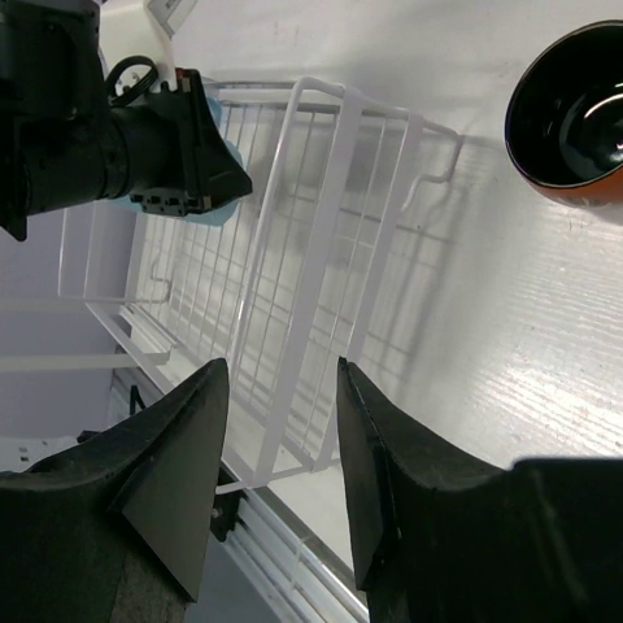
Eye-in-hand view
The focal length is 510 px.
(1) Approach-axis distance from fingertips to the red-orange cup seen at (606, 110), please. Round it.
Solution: 16 cm.
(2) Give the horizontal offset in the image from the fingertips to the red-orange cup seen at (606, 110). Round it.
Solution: Right: 16 cm.
